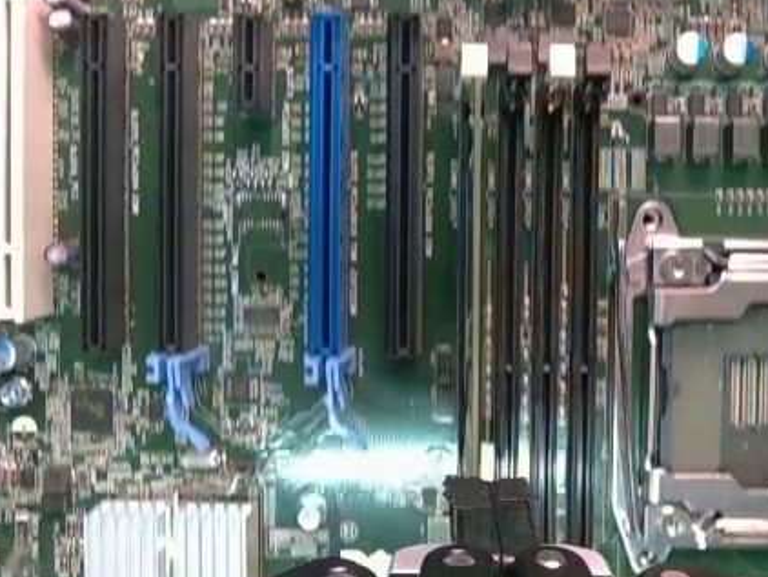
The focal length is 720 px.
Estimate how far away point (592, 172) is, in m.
0.196
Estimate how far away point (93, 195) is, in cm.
19.4
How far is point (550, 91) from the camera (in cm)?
18.6
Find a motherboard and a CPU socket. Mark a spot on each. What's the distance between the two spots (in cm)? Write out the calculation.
Motherboard: pixel (353, 190), depth ≈ 19.8 cm
CPU socket: pixel (757, 435), depth ≈ 19.7 cm
Difference across the image ≈ 13.0 cm
Depth difference = 19.8 − 19.7 = 0.1 cm
Distance = √(difference across the image² + depth difference²) = √(13.0² + 0.1²) = 13.0 cm
